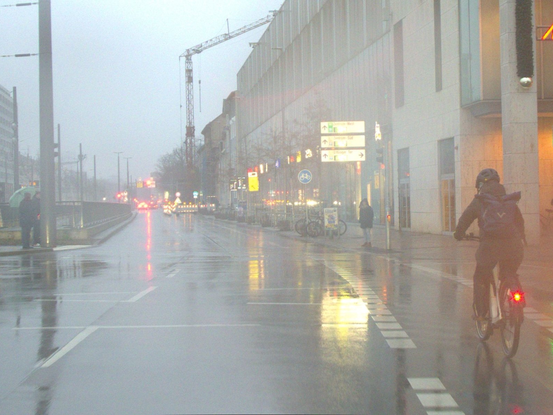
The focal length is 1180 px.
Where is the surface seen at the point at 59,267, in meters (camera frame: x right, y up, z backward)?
(-6.59, -1.80, -35.88)

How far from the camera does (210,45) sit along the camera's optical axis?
4701cm

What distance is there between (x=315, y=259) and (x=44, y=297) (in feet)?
49.6

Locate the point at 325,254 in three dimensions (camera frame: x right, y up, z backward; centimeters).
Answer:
(197, -185, -4746)

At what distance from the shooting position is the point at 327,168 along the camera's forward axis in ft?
172

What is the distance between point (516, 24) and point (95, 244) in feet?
47.8

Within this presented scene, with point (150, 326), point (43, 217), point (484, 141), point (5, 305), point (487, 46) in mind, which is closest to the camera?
point (150, 326)

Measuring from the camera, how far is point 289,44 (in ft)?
155

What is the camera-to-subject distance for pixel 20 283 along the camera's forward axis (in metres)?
30.0

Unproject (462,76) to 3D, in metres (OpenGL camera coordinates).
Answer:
(6.67, 4.65, -42.45)

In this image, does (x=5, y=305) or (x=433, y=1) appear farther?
(x=433, y=1)

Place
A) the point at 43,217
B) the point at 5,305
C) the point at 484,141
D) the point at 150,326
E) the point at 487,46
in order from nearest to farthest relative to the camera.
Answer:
the point at 150,326 → the point at 5,305 → the point at 43,217 → the point at 484,141 → the point at 487,46

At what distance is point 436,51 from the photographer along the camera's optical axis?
153 ft

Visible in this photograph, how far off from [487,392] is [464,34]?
109ft

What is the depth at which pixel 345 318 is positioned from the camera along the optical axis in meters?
47.5

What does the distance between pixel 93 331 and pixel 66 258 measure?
1822 cm

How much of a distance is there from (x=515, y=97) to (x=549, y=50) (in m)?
1.73

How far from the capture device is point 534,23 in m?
35.5

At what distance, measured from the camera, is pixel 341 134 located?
47.3m

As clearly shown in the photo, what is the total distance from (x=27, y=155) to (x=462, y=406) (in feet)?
76.2

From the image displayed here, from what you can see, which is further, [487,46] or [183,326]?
[487,46]

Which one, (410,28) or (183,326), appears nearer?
(183,326)

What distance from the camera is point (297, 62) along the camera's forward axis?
47.2 m
